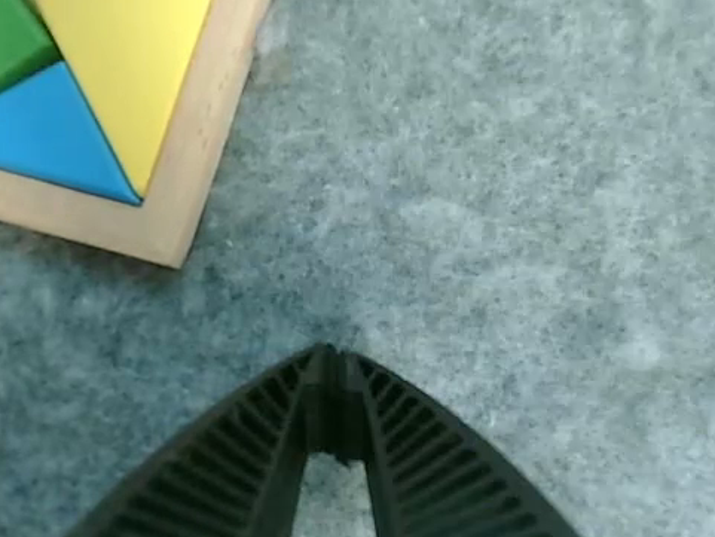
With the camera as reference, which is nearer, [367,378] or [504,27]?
[367,378]

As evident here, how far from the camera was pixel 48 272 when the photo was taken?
0.135 meters

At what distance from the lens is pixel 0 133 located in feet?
0.426

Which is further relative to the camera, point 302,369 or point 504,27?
point 504,27

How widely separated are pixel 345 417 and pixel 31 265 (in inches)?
2.75

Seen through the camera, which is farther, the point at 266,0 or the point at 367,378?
the point at 266,0

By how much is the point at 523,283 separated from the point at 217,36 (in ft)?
0.260

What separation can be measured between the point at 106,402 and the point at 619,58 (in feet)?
0.413

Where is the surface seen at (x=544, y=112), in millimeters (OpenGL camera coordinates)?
(39, 33, -139)

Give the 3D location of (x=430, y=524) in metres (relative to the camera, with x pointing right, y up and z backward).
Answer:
(0.009, -0.032, -0.086)

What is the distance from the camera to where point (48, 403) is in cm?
13.2

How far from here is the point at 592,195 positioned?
0.448ft

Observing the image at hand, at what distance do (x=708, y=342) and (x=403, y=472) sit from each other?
0.075 metres

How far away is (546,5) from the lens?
142 millimetres

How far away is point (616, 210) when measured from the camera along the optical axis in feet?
0.447

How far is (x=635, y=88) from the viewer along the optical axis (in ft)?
0.457

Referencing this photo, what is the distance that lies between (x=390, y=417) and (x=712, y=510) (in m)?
0.070

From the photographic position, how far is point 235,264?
135 millimetres

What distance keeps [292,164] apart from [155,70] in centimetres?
3.2

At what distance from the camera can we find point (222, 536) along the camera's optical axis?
85mm

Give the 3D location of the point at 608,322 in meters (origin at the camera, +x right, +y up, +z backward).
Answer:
(0.050, -0.011, -0.133)
